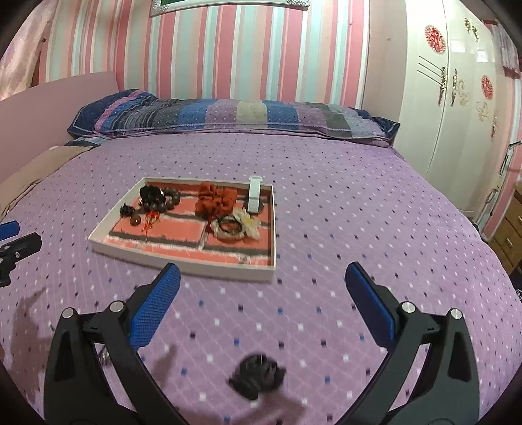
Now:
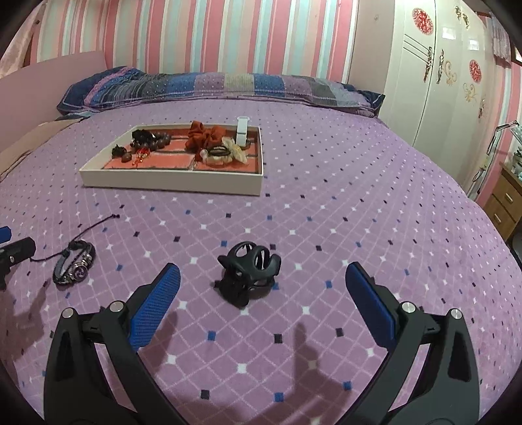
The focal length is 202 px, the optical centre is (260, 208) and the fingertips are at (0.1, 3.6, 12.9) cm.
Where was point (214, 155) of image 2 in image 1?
[226, 228]
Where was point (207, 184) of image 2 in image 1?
[219, 272]
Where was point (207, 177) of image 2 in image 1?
[219, 268]
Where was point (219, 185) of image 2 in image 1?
[231, 273]
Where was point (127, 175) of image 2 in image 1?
[137, 255]
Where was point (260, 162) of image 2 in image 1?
[272, 236]
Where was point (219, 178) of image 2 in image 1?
[230, 269]
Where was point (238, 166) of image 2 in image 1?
[250, 242]
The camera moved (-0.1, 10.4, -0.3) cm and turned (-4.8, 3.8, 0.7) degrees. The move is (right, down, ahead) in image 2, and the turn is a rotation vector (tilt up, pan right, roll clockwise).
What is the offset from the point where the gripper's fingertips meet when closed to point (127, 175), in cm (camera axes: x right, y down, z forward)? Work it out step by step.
Same point in image 1: (137, 255)
Lens distortion: too large to triangulate
Depth ≈ 26.0 cm
Right of the camera ≈ -20.6 cm
Down from the camera ≈ -5.0 cm
Offset = (right, down, depth) - fingertips = (-20.6, -5.0, 26.0) - (0.1, 3.6, 12.9) = (-20.7, -8.6, 13.1) cm
Between the fingers? no
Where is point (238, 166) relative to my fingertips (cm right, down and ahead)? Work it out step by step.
Same point in image 1: (250, 242)
Lens distortion: small
Corrected for the turn = (250, 242) rotated by (4.8, -3.8, -0.7) degrees = (237, 225)
Shift in y = 225 - 166 = 59 px
Pixels from centre = 225 - 208 = 17 px
Depth = (focal length × move down - pixels from centre × move ahead) / shift = (202 × 10.4 - 17 × (-0.3)) / 59 = (2100.8 - (-5.1)) / 59 = 2105.9 / 59 = 35.7 cm
Right of the camera ≈ -4.0 cm
Down from the camera ≈ -7.6 cm
Offset = (right, down, depth) - fingertips = (-4.0, -7.6, 35.7) - (0.1, 3.6, 12.9) = (-4.1, -11.2, 22.8) cm
Between the fingers? no
